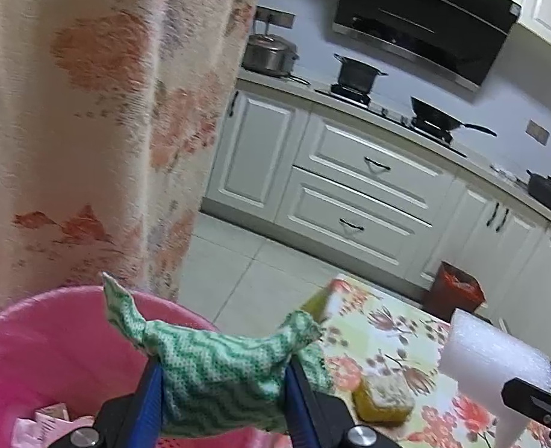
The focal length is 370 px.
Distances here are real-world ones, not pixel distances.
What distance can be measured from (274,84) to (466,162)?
94.8cm

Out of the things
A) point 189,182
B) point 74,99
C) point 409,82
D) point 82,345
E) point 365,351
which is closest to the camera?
point 74,99

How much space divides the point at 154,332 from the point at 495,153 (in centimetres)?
238.6

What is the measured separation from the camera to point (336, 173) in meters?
1.74

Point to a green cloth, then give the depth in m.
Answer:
[220,368], 0.108 m

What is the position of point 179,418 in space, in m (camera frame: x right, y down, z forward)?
(-0.029, 0.060, 0.101)

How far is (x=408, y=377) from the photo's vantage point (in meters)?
0.44

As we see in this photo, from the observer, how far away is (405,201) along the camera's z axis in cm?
170.7

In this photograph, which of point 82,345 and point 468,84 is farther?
point 468,84

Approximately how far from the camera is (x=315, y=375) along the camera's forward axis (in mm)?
123

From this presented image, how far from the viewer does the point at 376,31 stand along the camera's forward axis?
1843mm

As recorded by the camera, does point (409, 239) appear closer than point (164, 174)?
No

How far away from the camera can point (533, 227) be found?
5.130 ft

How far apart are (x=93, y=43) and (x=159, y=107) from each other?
0.16 metres

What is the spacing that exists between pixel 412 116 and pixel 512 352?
1.96m

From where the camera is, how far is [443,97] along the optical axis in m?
1.96

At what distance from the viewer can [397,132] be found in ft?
5.22

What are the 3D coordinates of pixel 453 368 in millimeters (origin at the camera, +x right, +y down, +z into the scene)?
(119, 88, 208)
